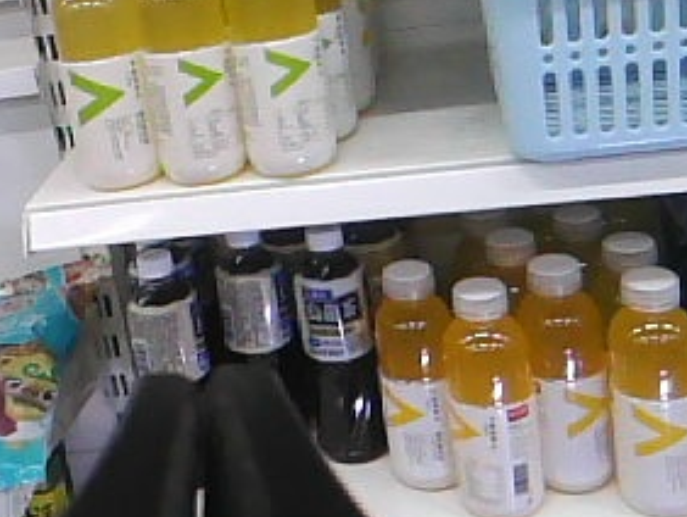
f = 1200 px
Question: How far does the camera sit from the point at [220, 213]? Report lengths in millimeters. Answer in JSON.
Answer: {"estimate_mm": 864}

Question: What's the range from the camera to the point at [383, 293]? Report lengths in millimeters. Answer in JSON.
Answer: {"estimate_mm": 1009}

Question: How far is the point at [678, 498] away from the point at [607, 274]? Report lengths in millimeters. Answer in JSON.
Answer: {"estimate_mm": 169}

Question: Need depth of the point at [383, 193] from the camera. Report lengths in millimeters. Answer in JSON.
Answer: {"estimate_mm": 850}

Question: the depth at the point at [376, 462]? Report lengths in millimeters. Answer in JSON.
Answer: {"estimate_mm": 1059}

